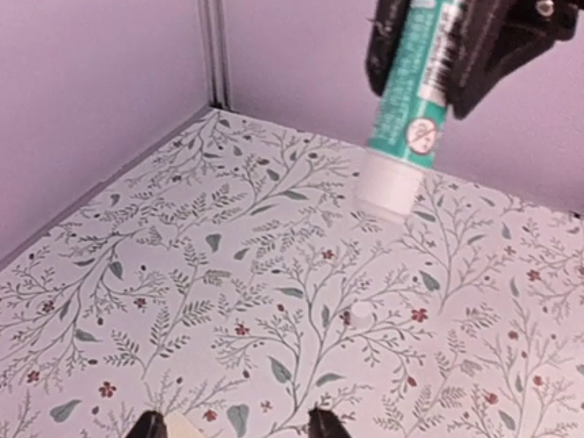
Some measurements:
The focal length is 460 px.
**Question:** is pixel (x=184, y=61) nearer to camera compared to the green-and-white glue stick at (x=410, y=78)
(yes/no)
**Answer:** No

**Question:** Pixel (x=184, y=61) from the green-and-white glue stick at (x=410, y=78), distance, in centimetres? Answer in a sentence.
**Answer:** The direct distance between pixel (x=184, y=61) and the green-and-white glue stick at (x=410, y=78) works out to 69.2 cm.

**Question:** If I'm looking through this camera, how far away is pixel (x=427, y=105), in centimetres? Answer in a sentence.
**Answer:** From the viewpoint of this photo, pixel (x=427, y=105) is 11.5 cm away.

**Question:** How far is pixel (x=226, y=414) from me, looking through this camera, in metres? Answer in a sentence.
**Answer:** From the lens, pixel (x=226, y=414) is about 0.376 m away.

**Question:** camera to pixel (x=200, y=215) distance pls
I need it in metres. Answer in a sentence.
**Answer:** Seen from the camera, pixel (x=200, y=215) lies at a depth of 0.575 m.

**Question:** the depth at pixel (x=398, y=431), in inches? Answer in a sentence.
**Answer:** From the viewpoint of this photo, pixel (x=398, y=431) is 14.4 in away.

